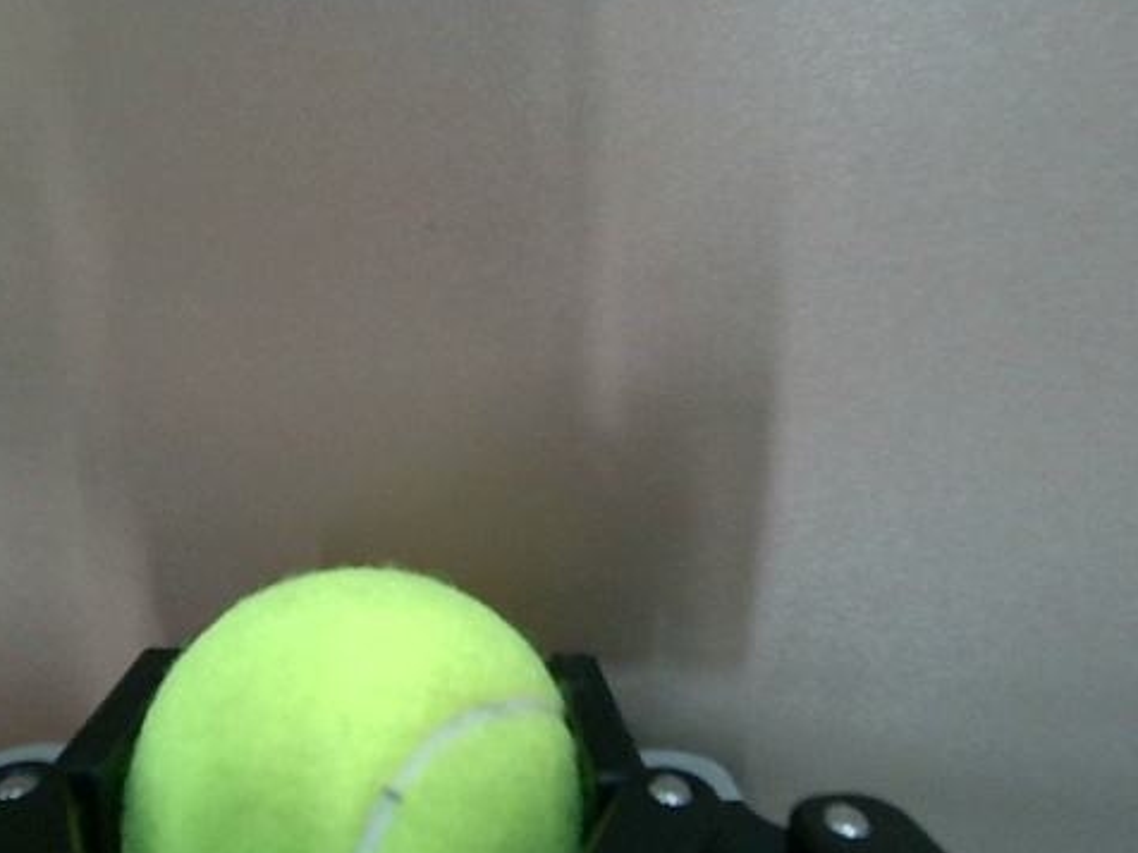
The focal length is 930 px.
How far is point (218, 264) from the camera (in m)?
0.151
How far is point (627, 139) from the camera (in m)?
0.135
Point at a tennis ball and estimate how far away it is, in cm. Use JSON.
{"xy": [352, 756], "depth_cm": 11.3}
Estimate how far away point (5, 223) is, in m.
0.158
